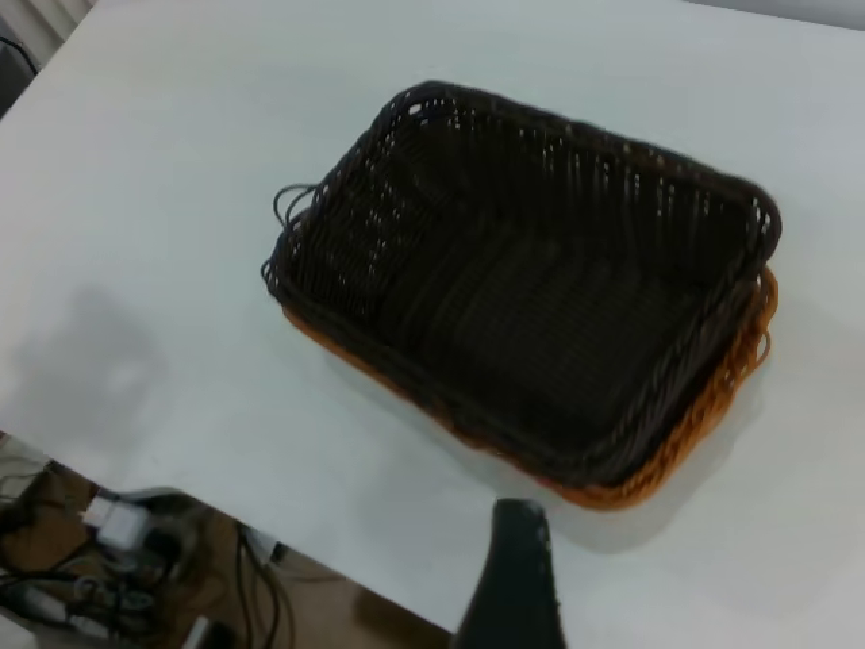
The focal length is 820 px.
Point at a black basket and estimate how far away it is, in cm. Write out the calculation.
Position in the image: (541, 299)
Edge pixels: (359, 140), (707, 378)
Apparent size = √((707 − 359)² + (378 − 140)²) = 422 px
Real size ≈ 29.8 cm
Depth = focal length × real size / apparent size = 820 × 29.8 / 422 = 57.9 cm
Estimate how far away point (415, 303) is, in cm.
64.7
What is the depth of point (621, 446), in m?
0.416
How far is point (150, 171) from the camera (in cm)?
81.9
